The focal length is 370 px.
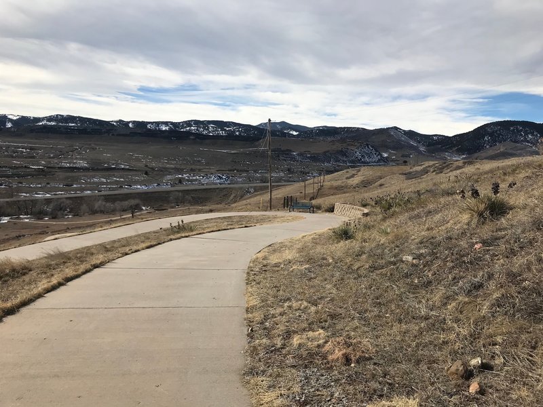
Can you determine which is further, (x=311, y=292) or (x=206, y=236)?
(x=206, y=236)

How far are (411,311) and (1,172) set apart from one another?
86.4 meters

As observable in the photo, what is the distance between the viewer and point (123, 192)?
5756 centimetres

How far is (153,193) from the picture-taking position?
187ft

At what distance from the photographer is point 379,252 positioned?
6.63 m

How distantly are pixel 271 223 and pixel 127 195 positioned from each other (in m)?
42.6

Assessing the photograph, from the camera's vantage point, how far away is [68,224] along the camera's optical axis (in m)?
35.1

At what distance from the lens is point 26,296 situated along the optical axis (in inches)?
233

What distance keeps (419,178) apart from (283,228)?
30757mm

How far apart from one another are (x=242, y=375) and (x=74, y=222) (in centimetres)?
3779

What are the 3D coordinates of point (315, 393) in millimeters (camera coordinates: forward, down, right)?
(3166, 1632, 381)

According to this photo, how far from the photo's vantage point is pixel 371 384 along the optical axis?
10.4ft

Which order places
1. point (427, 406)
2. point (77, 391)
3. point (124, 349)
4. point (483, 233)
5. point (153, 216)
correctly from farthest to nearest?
1. point (153, 216)
2. point (483, 233)
3. point (124, 349)
4. point (77, 391)
5. point (427, 406)

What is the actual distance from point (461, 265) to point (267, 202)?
31.7 meters

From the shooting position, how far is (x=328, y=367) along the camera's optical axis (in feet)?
11.7

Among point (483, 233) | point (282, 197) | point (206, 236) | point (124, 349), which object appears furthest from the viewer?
point (282, 197)

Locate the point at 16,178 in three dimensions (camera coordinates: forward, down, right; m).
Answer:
(66.06, -4.43, -45.59)

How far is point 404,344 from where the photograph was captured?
3707 millimetres

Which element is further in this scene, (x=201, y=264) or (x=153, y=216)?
(x=153, y=216)

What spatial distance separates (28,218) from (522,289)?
48.6 m

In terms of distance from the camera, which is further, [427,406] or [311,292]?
[311,292]

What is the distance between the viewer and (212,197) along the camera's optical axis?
195 feet

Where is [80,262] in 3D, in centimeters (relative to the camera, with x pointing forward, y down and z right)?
(909, 146, -470)
